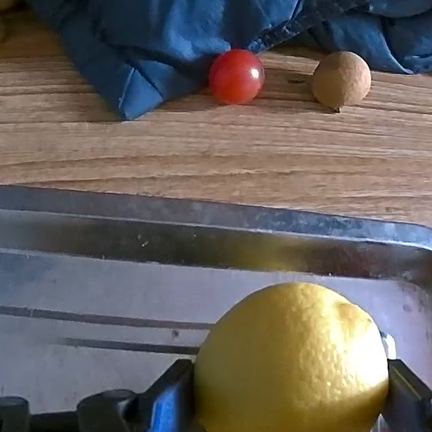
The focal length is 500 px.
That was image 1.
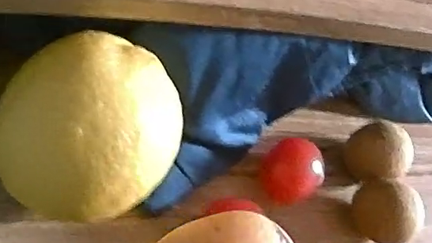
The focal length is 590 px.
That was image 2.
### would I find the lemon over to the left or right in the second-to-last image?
right

